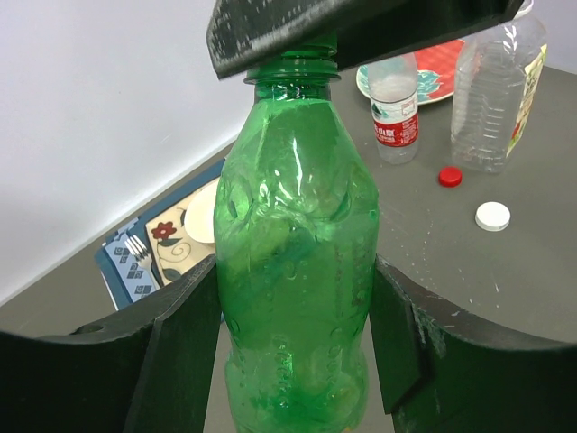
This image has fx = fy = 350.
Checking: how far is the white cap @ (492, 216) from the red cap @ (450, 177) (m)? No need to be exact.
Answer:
Approx. 0.08 meters
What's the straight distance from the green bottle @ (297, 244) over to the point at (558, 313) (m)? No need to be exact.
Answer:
Approx. 0.41 meters
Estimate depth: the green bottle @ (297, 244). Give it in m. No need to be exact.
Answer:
Approx. 0.11 meters
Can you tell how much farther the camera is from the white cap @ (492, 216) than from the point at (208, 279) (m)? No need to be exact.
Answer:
Approx. 0.34 meters
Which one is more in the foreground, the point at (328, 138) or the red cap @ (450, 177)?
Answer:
The point at (328, 138)
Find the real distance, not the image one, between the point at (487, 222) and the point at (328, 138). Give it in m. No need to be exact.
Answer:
Approx. 0.42 meters
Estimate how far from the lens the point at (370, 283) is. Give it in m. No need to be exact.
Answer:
Approx. 0.13 meters
